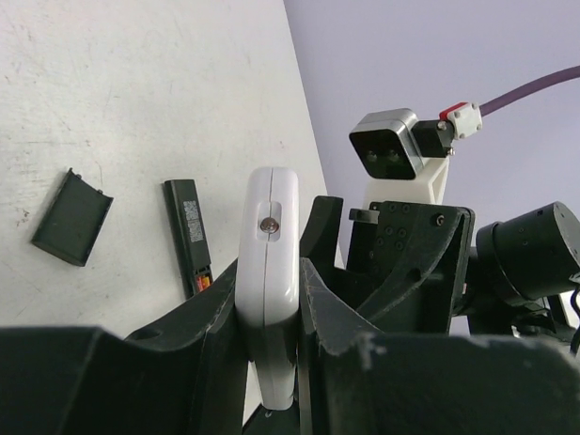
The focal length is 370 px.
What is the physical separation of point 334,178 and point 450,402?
814mm

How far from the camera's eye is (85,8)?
30.8cm

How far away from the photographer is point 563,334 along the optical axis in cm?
28.9

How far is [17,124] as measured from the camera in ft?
0.791

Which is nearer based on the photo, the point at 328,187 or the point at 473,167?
the point at 473,167

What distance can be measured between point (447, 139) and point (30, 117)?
27.9 cm

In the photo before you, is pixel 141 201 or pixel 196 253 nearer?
pixel 141 201

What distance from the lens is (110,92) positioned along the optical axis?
31.7 cm

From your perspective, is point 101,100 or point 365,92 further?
point 365,92

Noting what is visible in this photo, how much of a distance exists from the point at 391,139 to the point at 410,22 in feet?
1.993

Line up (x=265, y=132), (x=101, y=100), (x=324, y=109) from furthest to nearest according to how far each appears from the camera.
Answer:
(x=324, y=109) > (x=265, y=132) > (x=101, y=100)

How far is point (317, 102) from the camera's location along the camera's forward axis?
815mm

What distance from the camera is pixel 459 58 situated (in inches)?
27.24

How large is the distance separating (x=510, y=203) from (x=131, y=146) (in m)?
0.679

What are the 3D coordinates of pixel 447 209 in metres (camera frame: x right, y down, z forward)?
(0.082, -0.004, 0.193)

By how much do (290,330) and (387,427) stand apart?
0.161 feet

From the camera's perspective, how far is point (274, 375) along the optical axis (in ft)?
0.153

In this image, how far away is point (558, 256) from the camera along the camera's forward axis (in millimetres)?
222

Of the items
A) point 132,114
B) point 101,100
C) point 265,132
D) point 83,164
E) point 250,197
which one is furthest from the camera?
point 265,132

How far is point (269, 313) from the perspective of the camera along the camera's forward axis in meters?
0.091

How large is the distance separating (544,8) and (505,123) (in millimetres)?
190

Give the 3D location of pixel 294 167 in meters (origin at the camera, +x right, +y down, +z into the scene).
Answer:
(0.008, -0.089, 0.666)

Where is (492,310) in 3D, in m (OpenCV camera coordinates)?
(0.154, 0.071, 0.279)
